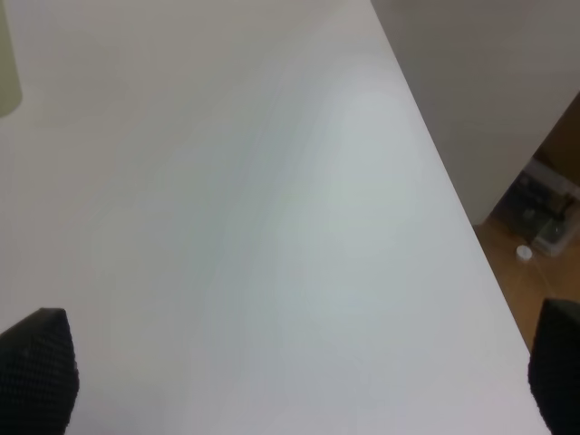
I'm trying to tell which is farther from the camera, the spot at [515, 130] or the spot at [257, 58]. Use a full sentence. Of the spot at [515, 130] and the spot at [257, 58], the camera is farther from the spot at [515, 130].
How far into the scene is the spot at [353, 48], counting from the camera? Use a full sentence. In camera coordinates, the spot at [353, 48] has a depth of 483 mm.
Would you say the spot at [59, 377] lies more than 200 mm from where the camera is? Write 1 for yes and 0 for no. 0
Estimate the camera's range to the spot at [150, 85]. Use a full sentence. The camera sees the spot at [150, 85] at a depth of 444 mm.
